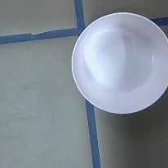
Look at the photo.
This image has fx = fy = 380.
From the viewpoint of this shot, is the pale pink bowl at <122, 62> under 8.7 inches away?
no
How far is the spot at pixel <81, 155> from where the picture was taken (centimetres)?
51.5 centimetres
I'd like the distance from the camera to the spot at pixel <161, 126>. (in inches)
19.8 inches
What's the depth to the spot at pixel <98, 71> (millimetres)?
491 millimetres
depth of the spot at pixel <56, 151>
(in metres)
0.516 metres
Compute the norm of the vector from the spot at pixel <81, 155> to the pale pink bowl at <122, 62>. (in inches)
5.3 inches
